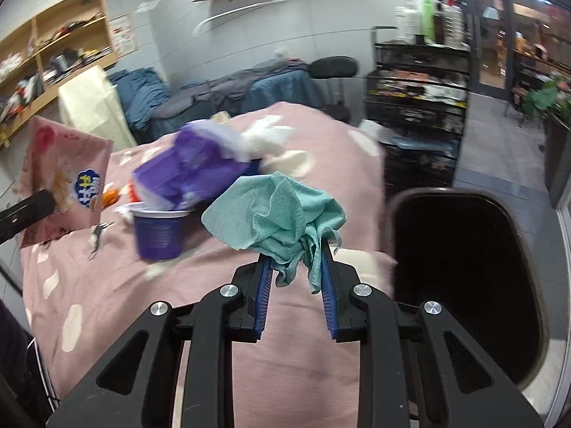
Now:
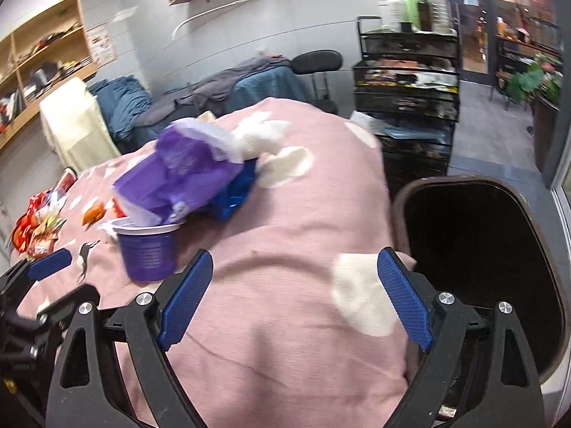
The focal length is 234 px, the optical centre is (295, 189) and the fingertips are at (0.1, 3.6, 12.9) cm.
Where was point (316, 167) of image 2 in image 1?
[315, 171]
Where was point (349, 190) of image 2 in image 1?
[343, 193]
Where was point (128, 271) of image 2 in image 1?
[139, 249]
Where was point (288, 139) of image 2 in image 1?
[292, 143]
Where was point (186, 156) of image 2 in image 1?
[199, 153]
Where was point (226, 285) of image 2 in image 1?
[224, 265]
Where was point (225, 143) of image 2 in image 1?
[233, 144]
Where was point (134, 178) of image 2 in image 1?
[151, 168]
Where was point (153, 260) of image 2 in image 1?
[163, 241]
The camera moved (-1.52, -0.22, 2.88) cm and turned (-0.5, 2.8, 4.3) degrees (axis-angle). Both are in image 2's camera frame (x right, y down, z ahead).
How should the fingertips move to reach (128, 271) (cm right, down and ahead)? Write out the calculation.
Match in image 1: (139, 249)
Lens distortion: too large to triangulate
Depth ≈ 19.0 cm
Right of the camera ≈ -17.8 cm
Down from the camera ≈ 8.7 cm
From the fingertips = (right, down, depth) − fingertips = (-17.8, 8.7, 19.0) − (0.1, 3.6, 12.9) = (-17.9, 5.1, 6.1) cm
Is that point where the fingertips would close? no
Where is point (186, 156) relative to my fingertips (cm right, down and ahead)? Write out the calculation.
Match in image 1: (199, 153)
Lens distortion: small
With the camera's turn undone = (199, 153) rotated by (0.5, -2.8, -4.3) degrees = (183, 158)
Shift in x = 183 − 186 = -3 px, too small to triangulate
Depth ≈ 20.2 cm
Right of the camera ≈ -10.2 cm
Down from the camera ≈ -3.1 cm
From the fingertips = (right, down, depth) − fingertips = (-10.2, -3.1, 20.2) − (0.1, 3.6, 12.9) = (-10.3, -6.7, 7.3) cm
Is that point where the fingertips would close? no
